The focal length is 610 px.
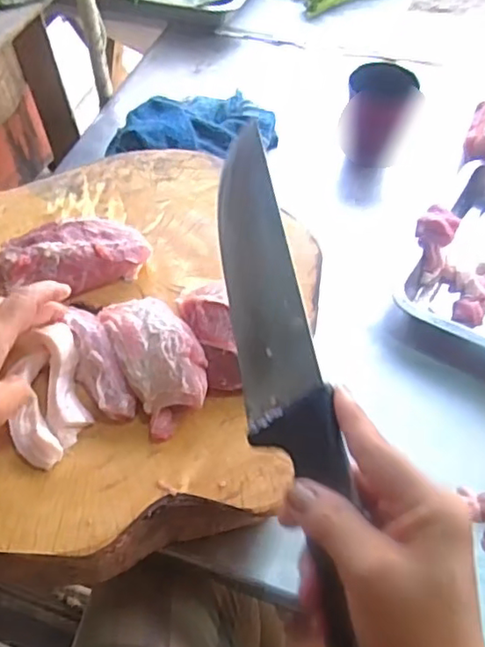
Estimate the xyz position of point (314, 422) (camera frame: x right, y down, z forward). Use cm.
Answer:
(3.9, 5.3, 32.1)

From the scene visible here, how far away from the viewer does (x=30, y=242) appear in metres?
0.50

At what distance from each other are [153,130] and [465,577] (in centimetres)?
57.2

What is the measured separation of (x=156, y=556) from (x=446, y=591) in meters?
0.30

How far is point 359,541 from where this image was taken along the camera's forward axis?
0.27m

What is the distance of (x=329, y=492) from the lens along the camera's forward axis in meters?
0.29

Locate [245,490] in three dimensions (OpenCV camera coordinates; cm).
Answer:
(0.2, 11.6, 41.4)

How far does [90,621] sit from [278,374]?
296 mm

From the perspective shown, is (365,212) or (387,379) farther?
(365,212)

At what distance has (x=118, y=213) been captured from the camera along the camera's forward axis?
1.903 ft

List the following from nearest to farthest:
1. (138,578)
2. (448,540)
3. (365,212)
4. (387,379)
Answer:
(448,540) → (138,578) → (387,379) → (365,212)

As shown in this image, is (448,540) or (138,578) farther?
(138,578)

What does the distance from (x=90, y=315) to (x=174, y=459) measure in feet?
0.46

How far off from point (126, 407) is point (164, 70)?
628mm

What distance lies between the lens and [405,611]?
0.25 metres

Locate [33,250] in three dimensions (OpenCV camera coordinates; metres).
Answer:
(-0.169, -0.059, 0.491)

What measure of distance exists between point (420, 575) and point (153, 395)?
236mm

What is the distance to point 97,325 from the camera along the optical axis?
470 millimetres

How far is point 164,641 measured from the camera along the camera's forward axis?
47.0 centimetres

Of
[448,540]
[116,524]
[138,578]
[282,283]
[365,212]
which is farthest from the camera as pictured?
[365,212]

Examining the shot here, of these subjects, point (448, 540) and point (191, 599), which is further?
point (191, 599)

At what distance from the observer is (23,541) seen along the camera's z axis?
0.39 meters

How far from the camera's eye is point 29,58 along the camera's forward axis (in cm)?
78.4
